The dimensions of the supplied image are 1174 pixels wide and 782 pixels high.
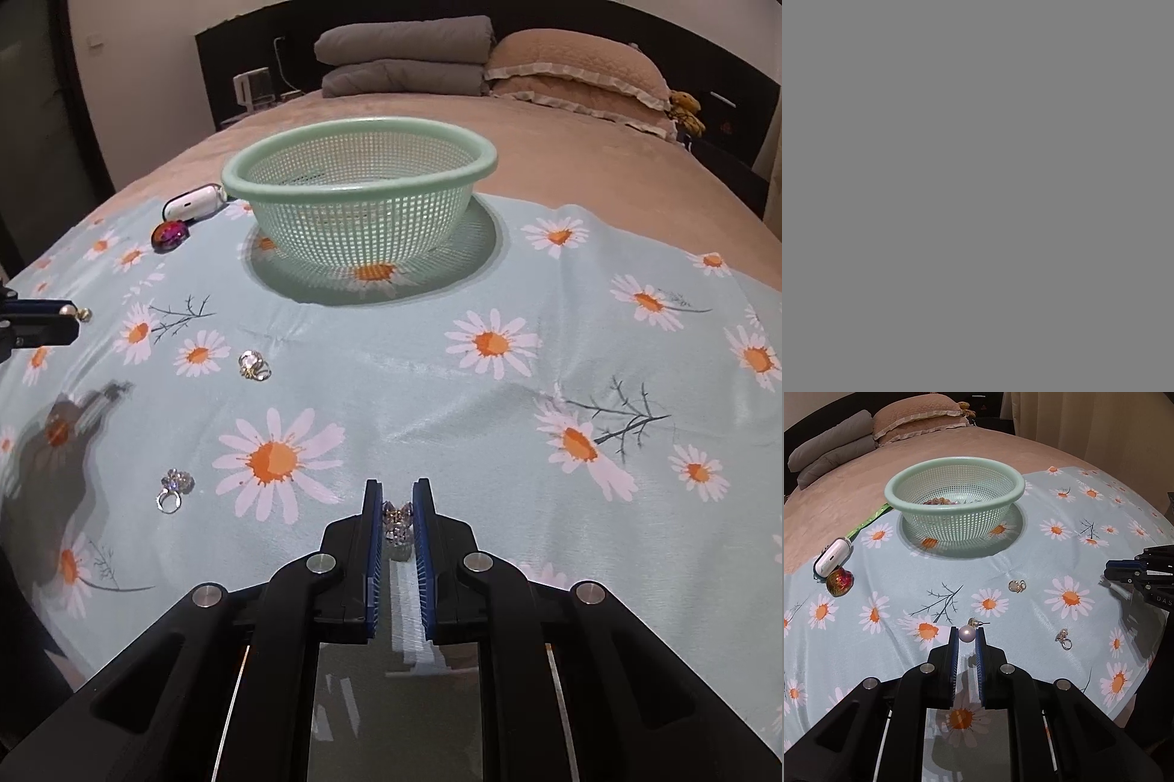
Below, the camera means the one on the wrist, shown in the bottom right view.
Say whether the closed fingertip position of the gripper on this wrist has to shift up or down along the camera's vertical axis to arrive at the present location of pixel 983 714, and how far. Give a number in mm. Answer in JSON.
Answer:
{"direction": "down", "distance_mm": 85}

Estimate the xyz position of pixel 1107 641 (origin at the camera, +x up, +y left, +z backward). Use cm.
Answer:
(-6.6, -16.1, -18.1)

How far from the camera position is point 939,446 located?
60.2cm

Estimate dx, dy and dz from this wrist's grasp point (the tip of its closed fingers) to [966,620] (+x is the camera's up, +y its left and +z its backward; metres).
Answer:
(-0.001, 0.004, -0.069)

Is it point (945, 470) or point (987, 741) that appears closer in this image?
point (987, 741)

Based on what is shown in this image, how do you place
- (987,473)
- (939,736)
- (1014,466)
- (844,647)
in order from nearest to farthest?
1. (939,736)
2. (844,647)
3. (987,473)
4. (1014,466)

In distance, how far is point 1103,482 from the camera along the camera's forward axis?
16.96 inches

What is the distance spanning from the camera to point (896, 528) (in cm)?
27.7

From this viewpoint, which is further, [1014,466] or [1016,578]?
[1014,466]

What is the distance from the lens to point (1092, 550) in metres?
0.265

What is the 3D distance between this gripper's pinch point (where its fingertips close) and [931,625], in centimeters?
7.5

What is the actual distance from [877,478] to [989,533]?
1.429 feet

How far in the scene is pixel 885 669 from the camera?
0.530 ft

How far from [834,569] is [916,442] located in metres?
0.926

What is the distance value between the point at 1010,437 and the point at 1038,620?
3.293 feet

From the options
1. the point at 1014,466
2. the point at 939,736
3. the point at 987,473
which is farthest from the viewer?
the point at 1014,466

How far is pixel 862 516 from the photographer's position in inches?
12.24

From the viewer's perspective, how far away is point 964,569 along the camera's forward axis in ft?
0.775

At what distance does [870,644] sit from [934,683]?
5.85 inches

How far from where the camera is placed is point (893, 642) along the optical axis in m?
0.179

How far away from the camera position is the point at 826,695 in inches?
5.20

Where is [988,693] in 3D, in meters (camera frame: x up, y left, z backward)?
(-0.046, -0.005, -0.070)

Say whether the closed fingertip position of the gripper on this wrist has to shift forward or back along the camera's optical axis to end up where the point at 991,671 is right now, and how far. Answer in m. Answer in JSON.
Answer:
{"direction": "back", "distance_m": 0.049}

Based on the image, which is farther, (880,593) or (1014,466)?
(1014,466)

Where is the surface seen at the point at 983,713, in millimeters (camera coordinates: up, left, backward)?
(-119, -6, -145)

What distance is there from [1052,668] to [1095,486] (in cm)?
48.6

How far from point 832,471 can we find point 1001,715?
1338 millimetres
